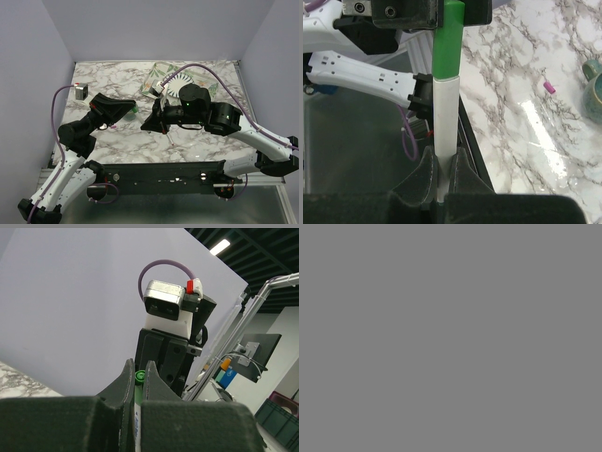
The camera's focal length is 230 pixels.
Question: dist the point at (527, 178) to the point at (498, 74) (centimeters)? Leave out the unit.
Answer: 27

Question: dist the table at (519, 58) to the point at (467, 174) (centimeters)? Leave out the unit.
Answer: 54

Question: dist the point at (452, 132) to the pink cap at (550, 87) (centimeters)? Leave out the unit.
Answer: 47

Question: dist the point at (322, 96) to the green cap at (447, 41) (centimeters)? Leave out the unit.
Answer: 81

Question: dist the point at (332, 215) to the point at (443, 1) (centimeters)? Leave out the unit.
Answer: 7

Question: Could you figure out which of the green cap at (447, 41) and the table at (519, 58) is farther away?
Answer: table

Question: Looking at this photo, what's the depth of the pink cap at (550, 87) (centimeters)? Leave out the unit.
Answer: 52

